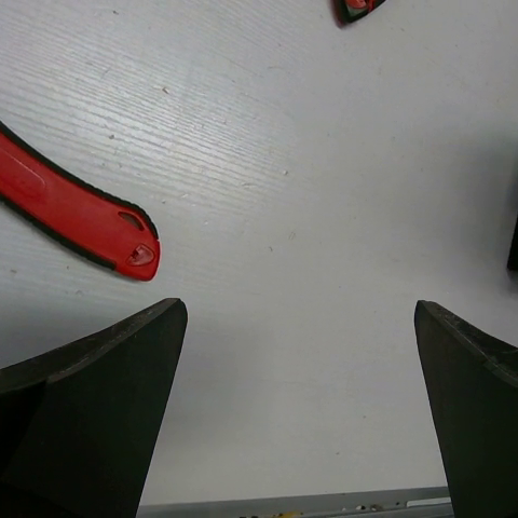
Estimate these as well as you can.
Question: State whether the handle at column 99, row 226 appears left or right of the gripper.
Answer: left

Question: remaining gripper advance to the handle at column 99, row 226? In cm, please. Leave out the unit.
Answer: 7.9

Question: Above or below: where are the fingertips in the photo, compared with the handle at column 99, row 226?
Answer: below

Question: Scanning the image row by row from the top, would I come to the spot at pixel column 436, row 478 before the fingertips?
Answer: no

